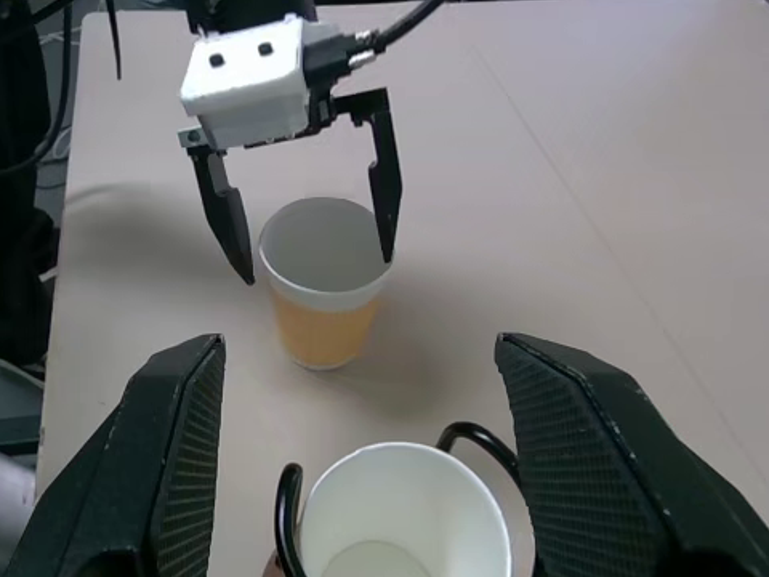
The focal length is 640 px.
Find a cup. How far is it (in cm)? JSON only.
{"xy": [334, 322], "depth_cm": 34.2}
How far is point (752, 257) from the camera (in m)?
0.470
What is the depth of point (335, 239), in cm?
36.6
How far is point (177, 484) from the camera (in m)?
0.068
